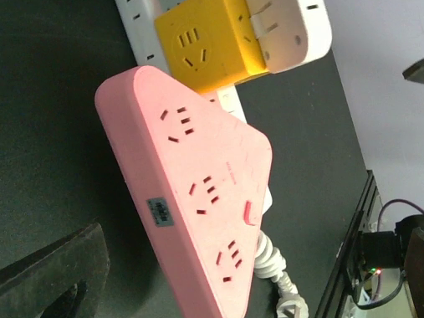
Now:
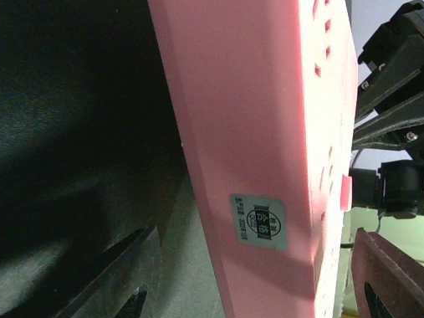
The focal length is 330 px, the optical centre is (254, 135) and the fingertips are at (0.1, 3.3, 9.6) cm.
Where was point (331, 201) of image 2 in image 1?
[217, 208]
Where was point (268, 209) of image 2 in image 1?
[160, 203]
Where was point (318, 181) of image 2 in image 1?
[186, 188]
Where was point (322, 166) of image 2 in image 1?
[192, 183]
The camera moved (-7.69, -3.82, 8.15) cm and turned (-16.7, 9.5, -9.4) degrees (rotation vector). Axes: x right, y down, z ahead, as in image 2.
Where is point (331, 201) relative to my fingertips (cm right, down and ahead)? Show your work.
Match in image 1: (217, 208)
Lens distortion: small
Corrected for the turn = (217, 208) rotated by (16.7, -9.5, 9.4) degrees = (157, 100)
Disparity in x = 157 - 331 = -174 px
Pixels from centre = 157 - 254 = -97 px
Depth = (focal length × move right - pixels from centre × move ahead) / disparity = (330 × (-7.69) - (-97) × 8.15) / (-174) = (-2537.7 - (-790.55)) / (-174) = -1747.15 / (-174) = 10.0 cm
Right of the camera = (x - centre x) × depth / focal length = (331 - 254) × 10.0 / 330 = 2.3 cm
Down from the camera = (y - centre y) × depth / focal length = (201 - 135) × 10.0 / 330 = 2.0 cm
From the fingertips = (right, down, depth) - fingertips = (2.3, 2.0, 10.0) - (0.1, 3.3, 9.6) = (2.2, -1.3, 0.4) cm
Between the fingers? maybe
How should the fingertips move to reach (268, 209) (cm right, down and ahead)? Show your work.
Match in image 1: (160, 203)
Lens distortion: small
Corrected for the turn = (160, 203) rotated by (16.7, -9.5, 9.4) degrees = (96, 85)
Disparity in x = 96 - 268 = -172 px
Pixels from centre = 96 - 254 = -158 px
Depth = (focal length × move right - pixels from centre × move ahead) / disparity = (330 × (-7.69) - (-158) × 8.15) / (-172) = (-2537.7 - (-1287.7)) / (-172) = -1250 / (-172) = 7.3 cm
Right of the camera = (x - centre x) × depth / focal length = (268 - 254) × 7.3 / 330 = 0.3 cm
Down from the camera = (y - centre y) × depth / focal length = (209 - 135) × 7.3 / 330 = 1.6 cm
From the fingertips = (right, down, depth) - fingertips = (0.3, 1.6, 7.3) - (0.1, 3.3, 9.6) = (0.2, -1.7, -2.3) cm
Between the fingers? no
